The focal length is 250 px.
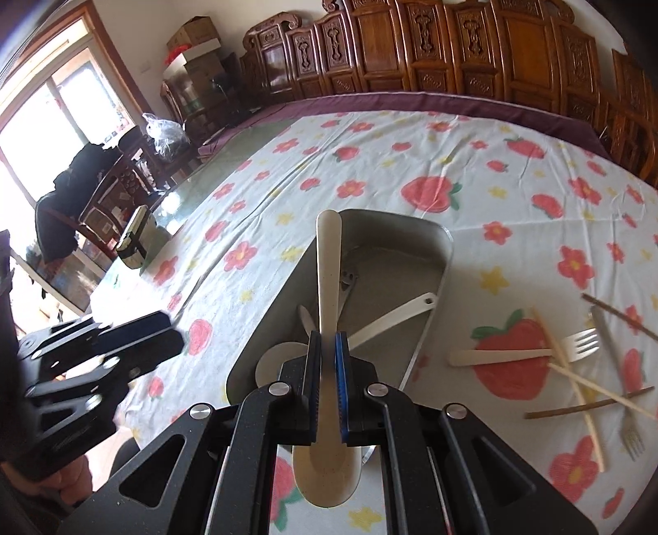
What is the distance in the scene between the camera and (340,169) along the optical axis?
1.301ft

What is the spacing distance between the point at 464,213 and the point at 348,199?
15.8cm

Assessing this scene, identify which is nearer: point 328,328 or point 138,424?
point 328,328

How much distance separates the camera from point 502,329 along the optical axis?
183 millimetres

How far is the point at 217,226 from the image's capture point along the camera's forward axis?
1.369 feet

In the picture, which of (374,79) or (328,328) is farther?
(374,79)

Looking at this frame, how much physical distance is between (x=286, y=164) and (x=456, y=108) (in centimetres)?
70.4

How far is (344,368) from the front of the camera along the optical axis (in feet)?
0.30

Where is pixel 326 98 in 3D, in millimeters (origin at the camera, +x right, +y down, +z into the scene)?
(-5, -955, 1108)

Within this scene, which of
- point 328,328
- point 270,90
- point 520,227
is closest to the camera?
point 328,328

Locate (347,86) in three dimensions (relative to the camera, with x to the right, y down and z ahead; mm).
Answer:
(104, -1018, 1066)

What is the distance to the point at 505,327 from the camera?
0.18 metres

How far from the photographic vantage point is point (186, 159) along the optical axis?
4.689 ft

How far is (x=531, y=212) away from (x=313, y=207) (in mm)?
304

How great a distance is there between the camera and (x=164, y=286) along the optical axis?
373mm

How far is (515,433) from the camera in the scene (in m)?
0.13

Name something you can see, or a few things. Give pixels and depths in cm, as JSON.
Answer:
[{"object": "small box", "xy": [133, 233], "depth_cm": 43.7}, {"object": "cream utensil", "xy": [493, 357], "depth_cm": 17.1}, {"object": "large cream rice paddle", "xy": [328, 263], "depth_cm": 13.0}, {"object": "grey metal tray", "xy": [446, 247], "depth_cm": 20.1}]

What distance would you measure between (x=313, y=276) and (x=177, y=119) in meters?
1.93
